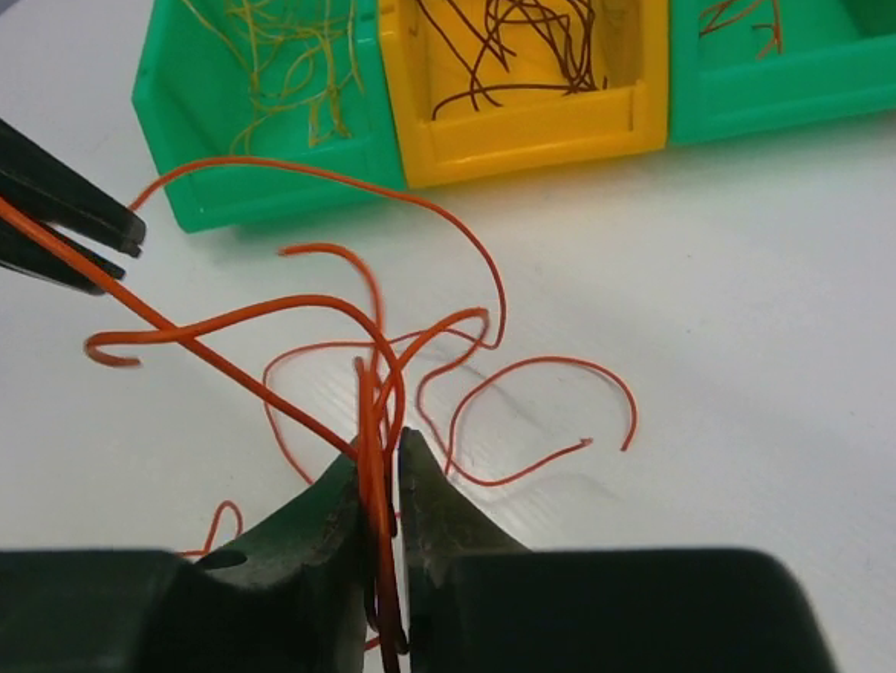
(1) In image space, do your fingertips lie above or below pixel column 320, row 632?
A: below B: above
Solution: B
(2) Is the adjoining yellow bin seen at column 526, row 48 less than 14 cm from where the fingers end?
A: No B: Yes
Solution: A
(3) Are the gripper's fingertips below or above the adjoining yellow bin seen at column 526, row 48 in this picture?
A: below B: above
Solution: A
